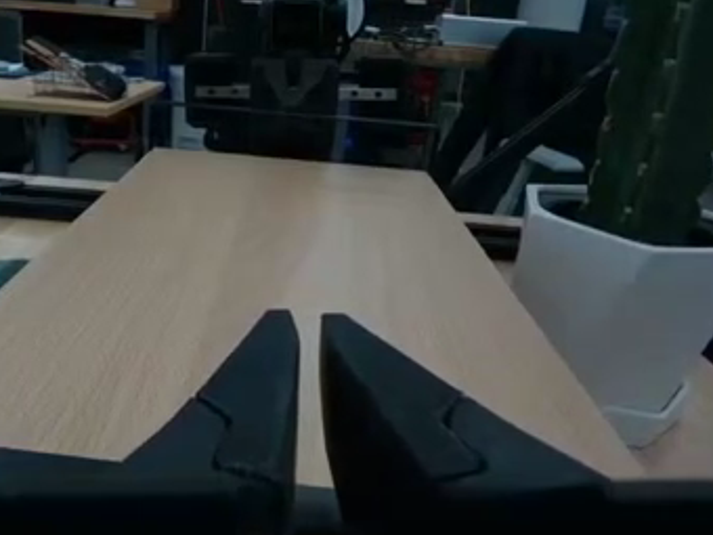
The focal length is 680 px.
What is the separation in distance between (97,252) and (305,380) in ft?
0.364

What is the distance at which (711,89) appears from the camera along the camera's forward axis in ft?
1.418

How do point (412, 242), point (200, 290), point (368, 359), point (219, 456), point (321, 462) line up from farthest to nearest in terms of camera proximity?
point (412, 242)
point (200, 290)
point (321, 462)
point (368, 359)
point (219, 456)

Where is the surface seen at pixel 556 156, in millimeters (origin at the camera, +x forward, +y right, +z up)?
(2297, 631, 360)

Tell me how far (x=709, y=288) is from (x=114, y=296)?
362 mm

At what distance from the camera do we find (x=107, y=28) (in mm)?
4770

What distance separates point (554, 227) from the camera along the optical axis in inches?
17.83

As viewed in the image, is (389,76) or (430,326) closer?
(430,326)

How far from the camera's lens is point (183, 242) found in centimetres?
29.0

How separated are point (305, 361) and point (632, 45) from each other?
33.3 centimetres

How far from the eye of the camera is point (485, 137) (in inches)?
100.78

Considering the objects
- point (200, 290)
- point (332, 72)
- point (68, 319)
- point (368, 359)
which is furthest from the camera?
point (332, 72)

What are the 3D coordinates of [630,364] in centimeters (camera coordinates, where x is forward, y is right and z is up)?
(46.0, 16.8, -6.0)

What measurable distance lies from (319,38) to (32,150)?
2.534m

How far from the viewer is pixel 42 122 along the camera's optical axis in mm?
2448

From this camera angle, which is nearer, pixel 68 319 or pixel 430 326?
pixel 68 319

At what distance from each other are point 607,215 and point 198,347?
0.337 metres

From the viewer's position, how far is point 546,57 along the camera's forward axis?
94.26 inches

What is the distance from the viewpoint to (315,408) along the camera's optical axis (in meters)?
0.190

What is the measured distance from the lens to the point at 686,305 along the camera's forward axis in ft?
1.451

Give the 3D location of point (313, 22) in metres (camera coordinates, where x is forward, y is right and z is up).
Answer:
(0.550, -0.036, 0.202)

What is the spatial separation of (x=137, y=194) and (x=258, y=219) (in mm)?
71

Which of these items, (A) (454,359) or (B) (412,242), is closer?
(A) (454,359)
